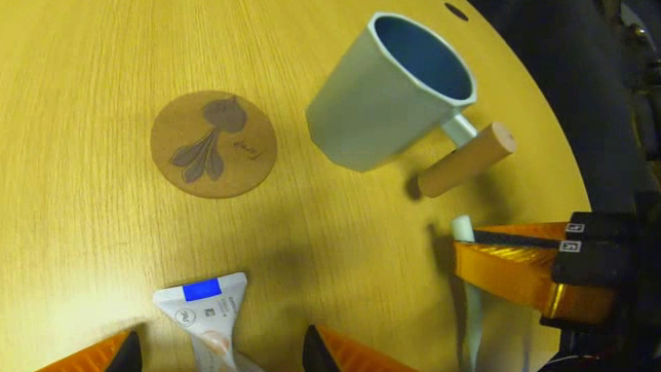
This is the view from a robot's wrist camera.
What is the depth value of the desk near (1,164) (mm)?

roughly 128 millimetres

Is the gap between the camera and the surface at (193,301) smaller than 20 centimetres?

yes

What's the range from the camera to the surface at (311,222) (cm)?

roughly 21.6 centimetres

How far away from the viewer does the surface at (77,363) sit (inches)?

roughly 3.0 inches

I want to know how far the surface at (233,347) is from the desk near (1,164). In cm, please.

roughly 19.5 centimetres

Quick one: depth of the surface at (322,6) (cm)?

roughly 34.1 centimetres

